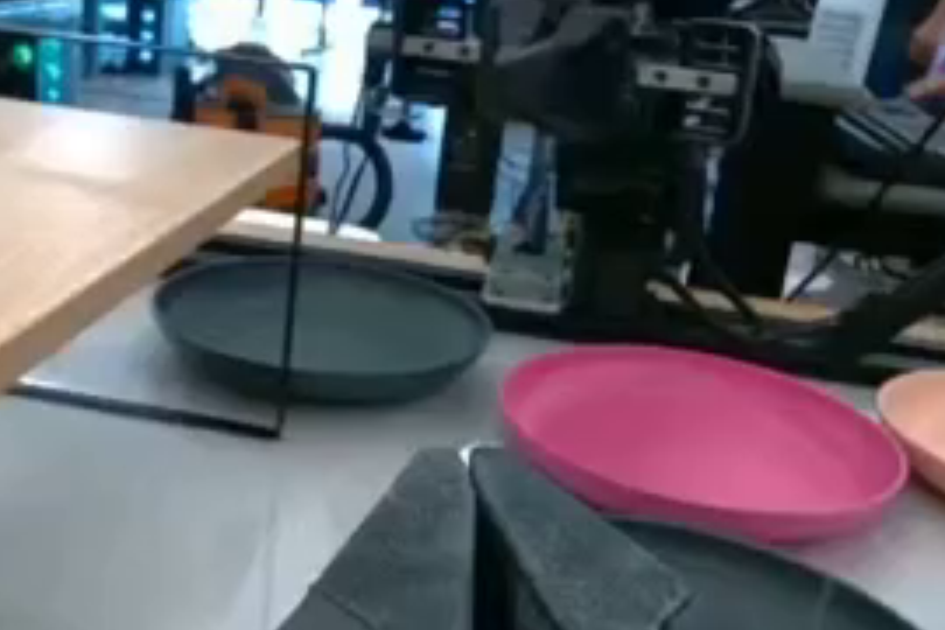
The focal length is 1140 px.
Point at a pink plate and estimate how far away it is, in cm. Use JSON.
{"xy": [680, 435], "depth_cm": 59.5}
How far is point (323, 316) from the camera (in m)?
0.701
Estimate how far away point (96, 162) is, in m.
0.432
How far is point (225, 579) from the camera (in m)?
0.449
